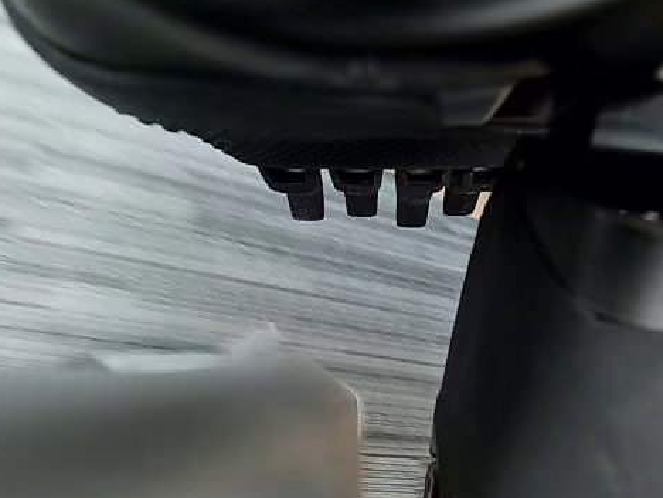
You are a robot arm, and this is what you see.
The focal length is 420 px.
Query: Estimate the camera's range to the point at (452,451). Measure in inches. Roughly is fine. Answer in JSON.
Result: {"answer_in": 2}
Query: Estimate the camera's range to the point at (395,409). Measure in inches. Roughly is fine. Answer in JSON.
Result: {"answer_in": 20}
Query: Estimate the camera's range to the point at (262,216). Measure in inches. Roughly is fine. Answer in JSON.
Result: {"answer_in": 21}
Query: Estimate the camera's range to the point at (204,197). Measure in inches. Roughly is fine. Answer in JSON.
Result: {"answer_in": 20}
